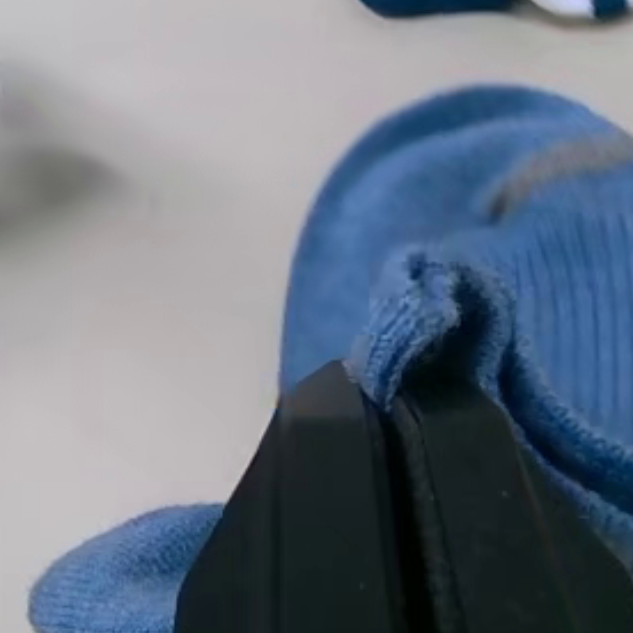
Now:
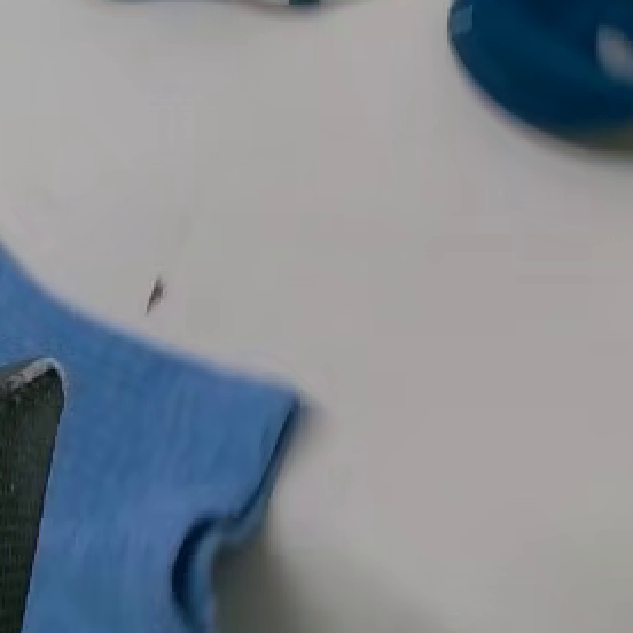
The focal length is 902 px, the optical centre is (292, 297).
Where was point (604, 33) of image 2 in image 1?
out of view
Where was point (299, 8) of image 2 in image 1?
[601, 21]
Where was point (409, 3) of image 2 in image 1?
out of view
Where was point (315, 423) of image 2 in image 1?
out of view
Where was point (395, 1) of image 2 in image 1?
out of view
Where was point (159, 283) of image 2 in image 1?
hidden
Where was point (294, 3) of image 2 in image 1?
[598, 17]
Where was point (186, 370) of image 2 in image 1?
hidden
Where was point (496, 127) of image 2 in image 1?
out of view
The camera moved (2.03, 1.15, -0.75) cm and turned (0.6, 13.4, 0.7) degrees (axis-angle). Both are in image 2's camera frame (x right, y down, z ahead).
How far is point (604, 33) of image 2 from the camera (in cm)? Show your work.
In image 1: out of view, so can't triangulate
Depth: about 19.3 cm
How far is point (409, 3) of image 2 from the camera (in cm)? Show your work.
In image 1: out of view, so can't triangulate
Depth: about 22.8 cm
